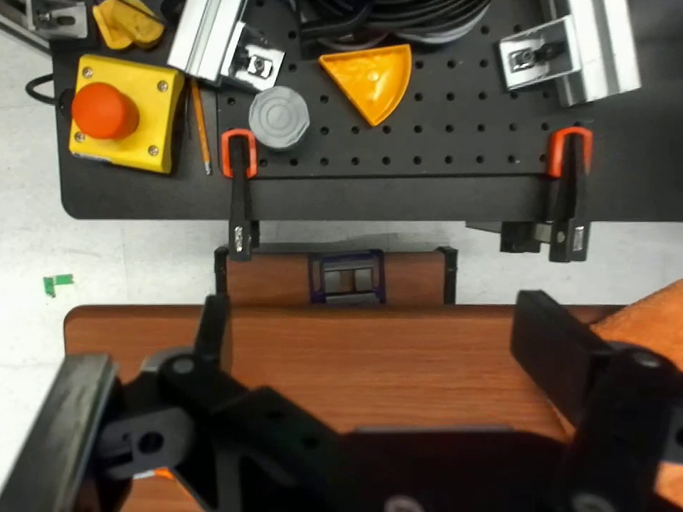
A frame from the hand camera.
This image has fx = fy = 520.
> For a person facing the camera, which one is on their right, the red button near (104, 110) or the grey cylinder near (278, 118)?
the red button
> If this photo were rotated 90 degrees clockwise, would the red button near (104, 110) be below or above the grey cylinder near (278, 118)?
above
